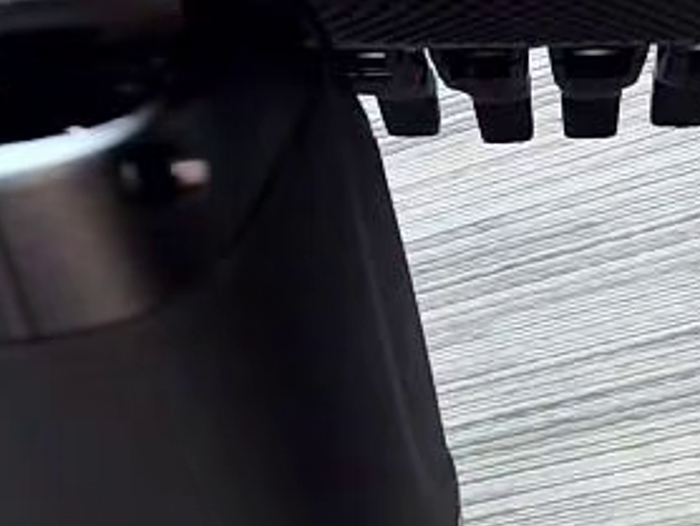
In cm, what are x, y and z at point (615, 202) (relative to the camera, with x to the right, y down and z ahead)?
(20.0, -4.5, 55.2)

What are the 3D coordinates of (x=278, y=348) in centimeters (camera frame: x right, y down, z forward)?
(-0.5, 0.6, 5.7)

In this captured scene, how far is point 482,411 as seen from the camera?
58.1 cm

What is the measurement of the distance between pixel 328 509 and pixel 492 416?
53.5 centimetres

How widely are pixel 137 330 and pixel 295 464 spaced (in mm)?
16

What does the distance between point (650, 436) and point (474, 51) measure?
50.2cm

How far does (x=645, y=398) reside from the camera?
1.731 feet

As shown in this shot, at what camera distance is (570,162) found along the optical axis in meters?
0.570

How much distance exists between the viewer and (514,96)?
0.399 feet

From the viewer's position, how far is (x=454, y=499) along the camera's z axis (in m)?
0.094

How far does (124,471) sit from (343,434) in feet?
0.053

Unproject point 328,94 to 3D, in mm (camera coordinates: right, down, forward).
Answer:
(-2, -14, 66)

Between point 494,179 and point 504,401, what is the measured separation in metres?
0.174

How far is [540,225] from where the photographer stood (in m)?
0.575

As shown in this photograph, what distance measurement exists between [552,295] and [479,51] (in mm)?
499

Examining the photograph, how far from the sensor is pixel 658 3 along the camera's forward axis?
63mm

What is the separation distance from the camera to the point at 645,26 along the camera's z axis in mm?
70

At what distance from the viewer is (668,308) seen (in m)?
0.527
